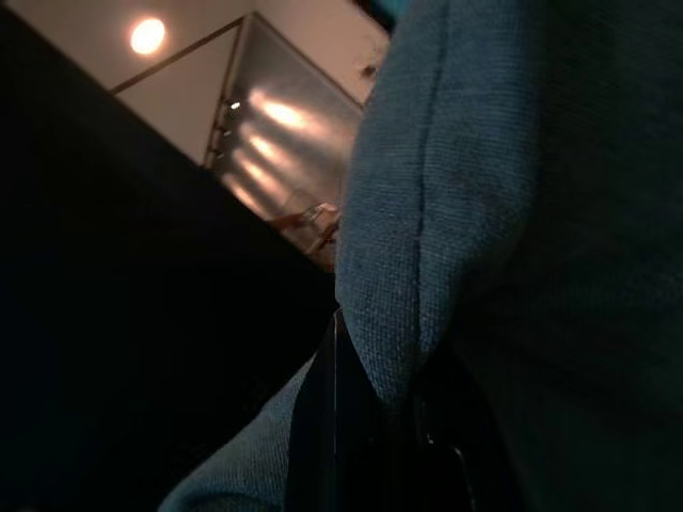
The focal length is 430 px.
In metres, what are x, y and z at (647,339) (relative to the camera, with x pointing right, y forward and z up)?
(0.066, 0.093, -0.019)

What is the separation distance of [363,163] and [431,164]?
16 mm

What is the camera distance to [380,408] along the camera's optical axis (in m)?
0.073

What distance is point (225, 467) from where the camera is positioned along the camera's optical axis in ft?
0.316

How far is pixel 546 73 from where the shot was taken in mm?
78

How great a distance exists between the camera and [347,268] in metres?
0.079

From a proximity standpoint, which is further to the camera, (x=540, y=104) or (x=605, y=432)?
(x=605, y=432)

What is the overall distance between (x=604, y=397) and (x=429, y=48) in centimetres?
8.6

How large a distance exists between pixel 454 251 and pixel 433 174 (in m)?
0.013

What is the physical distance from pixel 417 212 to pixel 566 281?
0.041m

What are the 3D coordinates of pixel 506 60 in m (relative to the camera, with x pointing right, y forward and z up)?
(0.027, 0.072, 0.032)

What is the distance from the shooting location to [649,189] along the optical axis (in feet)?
0.275

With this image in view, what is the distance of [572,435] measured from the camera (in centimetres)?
10.2

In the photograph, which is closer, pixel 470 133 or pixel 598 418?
pixel 470 133

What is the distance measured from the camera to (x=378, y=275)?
74 mm

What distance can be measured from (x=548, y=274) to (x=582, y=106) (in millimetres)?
34

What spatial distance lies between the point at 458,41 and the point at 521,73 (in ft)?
0.044

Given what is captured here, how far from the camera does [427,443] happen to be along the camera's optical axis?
65mm

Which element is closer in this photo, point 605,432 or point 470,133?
point 470,133

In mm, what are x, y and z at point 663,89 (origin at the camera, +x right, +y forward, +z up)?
(59, 79, 30)

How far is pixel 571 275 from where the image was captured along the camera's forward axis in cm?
9.0
